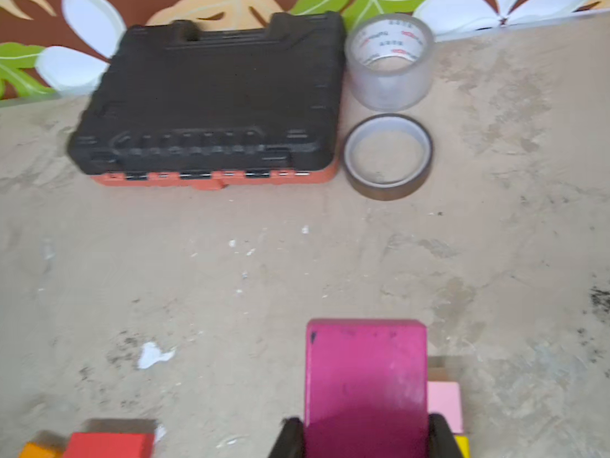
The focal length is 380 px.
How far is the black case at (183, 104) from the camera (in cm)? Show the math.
Actual span ≈ 26.7 cm
Edges: (83, 110), (341, 95)
Apparent span = √((341 - 83)² + (110 - 95)²) = 258 px
Distance from the camera = focal length · actual span / apparent span = 380 · 26.7 / 258 = 39.3 cm
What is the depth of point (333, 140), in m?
0.349
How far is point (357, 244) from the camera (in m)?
0.343
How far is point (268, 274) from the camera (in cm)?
34.0
